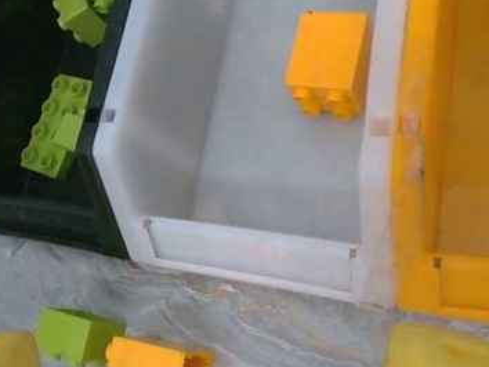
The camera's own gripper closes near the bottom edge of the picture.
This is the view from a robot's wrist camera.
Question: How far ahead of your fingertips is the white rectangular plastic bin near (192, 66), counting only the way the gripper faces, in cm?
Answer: 20.4 centimetres.

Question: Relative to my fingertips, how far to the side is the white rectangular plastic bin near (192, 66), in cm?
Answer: 0.7 centimetres to the left.

